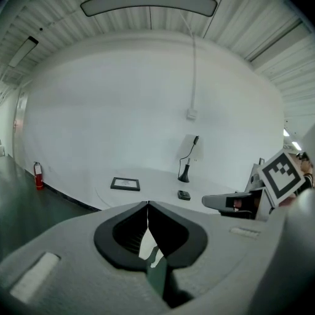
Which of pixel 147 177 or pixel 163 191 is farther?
pixel 147 177

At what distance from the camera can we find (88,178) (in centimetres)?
90.0

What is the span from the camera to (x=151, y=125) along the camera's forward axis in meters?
0.839

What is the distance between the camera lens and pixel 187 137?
686 millimetres

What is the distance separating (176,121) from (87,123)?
939mm

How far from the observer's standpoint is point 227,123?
0.856 meters

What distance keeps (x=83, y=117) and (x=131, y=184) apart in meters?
0.938

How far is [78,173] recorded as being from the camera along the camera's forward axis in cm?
88.6

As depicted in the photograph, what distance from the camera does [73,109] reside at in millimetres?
766

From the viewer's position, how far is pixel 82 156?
2.808 ft

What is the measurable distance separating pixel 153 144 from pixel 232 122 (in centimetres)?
90.5

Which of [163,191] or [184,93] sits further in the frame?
[184,93]

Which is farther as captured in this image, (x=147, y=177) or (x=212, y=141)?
(x=212, y=141)

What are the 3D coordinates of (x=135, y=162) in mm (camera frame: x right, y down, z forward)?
(-219, 52, 887)

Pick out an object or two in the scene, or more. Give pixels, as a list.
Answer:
- red extinguisher [38, 175]

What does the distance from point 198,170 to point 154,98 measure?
2.738 ft

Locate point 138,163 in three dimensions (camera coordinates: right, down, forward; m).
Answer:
(-0.182, 0.057, 0.889)

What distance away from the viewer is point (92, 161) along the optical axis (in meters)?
0.871
